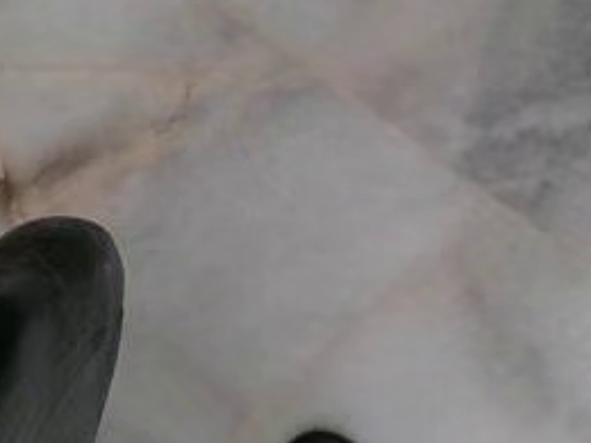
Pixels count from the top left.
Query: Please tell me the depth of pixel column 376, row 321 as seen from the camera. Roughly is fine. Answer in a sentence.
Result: The distance from the camera to pixel column 376, row 321 is 66 cm.
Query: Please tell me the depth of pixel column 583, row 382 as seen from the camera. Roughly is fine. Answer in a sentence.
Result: The distance from the camera to pixel column 583, row 382 is 64 cm.
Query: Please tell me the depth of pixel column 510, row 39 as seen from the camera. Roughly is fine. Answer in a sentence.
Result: The distance from the camera to pixel column 510, row 39 is 68 cm.
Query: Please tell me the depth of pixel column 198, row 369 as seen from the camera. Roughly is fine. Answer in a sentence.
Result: The distance from the camera to pixel column 198, row 369 is 66 cm.
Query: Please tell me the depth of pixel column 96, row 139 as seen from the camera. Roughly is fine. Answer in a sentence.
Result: The distance from the camera to pixel column 96, row 139 is 70 cm.
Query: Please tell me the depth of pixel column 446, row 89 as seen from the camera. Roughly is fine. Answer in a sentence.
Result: The distance from the camera to pixel column 446, row 89 is 68 cm.
